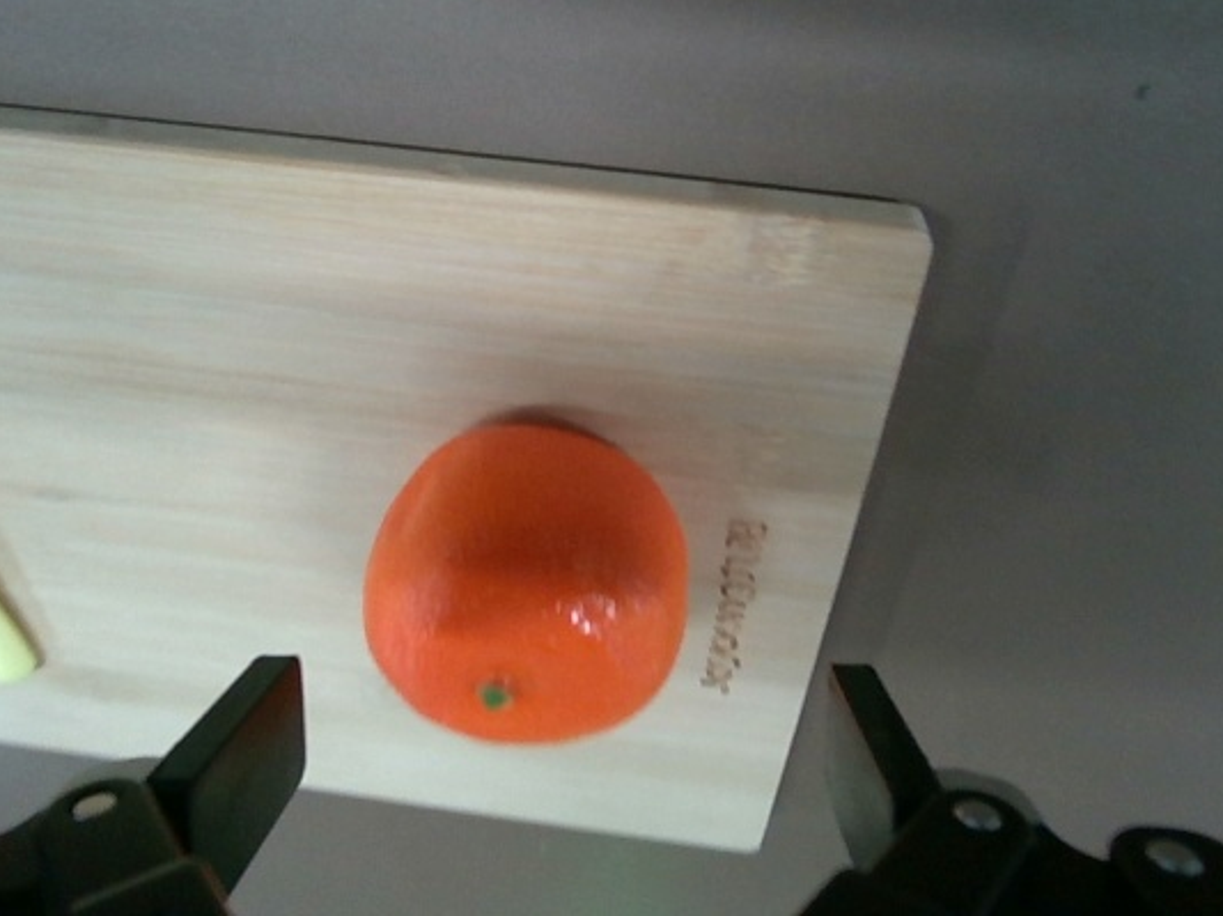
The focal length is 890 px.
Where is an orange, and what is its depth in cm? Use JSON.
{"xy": [526, 577], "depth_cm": 18.0}
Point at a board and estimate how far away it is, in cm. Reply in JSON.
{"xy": [180, 352], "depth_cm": 22.0}
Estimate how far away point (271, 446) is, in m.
0.234
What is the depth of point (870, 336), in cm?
19.9
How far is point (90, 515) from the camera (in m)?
0.255
